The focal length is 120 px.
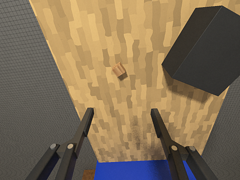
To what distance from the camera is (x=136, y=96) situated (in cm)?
43.7

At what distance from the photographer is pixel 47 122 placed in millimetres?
1578

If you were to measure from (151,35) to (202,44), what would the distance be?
0.130 m

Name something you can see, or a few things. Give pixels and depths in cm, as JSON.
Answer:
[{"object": "box", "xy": [207, 50], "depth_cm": 25.3}, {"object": "cube", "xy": [118, 69], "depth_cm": 35.1}]

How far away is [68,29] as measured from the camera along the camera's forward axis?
0.324m

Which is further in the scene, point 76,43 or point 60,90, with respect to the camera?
point 60,90

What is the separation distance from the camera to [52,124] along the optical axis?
159.5cm

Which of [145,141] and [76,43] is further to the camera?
[145,141]

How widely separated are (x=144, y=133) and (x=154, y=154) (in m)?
0.181

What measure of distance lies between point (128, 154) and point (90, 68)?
503 millimetres

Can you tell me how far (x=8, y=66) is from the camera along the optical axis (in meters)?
1.168

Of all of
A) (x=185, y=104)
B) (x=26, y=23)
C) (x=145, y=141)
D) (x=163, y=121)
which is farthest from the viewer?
(x=26, y=23)

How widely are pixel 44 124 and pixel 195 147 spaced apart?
1.715 metres

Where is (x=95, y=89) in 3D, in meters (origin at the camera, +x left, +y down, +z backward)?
(0.087, -0.002, -0.424)

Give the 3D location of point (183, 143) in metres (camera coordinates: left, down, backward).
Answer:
(-0.303, 0.254, -0.574)

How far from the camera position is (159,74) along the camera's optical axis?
38.7 cm

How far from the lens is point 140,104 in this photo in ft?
1.489

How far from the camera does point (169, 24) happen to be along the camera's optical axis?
12.29 inches
